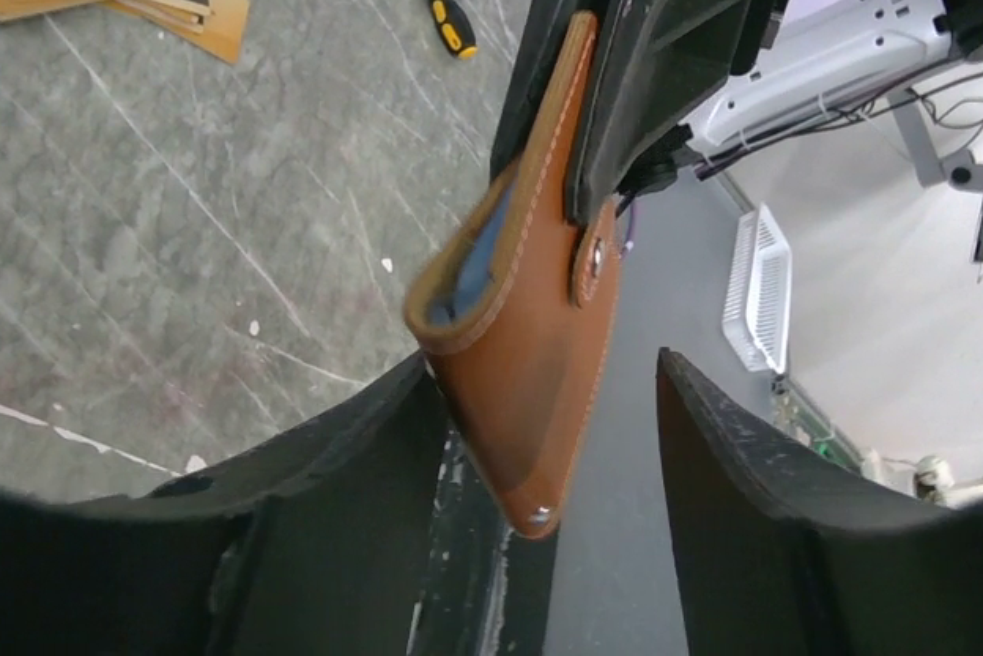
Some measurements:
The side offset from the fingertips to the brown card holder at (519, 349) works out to 0.4 cm left.
